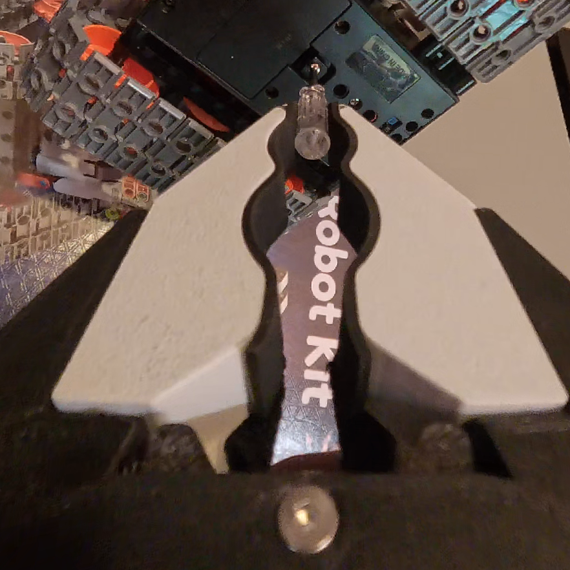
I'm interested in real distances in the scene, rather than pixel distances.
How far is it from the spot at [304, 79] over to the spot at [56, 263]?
127 mm.
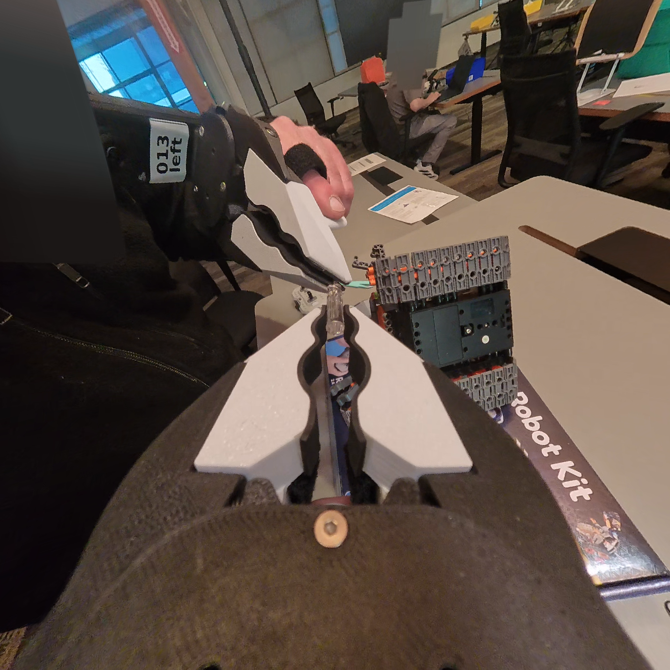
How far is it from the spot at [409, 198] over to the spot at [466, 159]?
2740 mm.
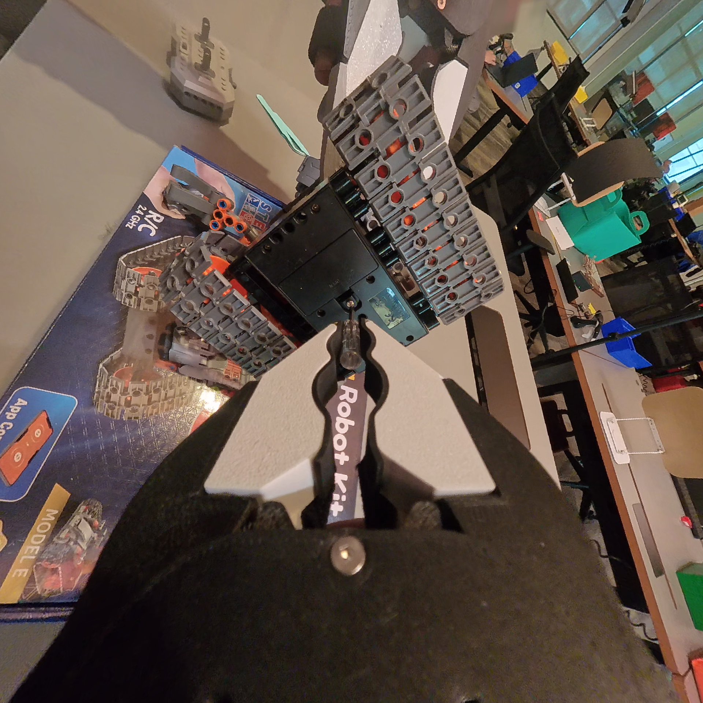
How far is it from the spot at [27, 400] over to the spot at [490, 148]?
4918 mm.
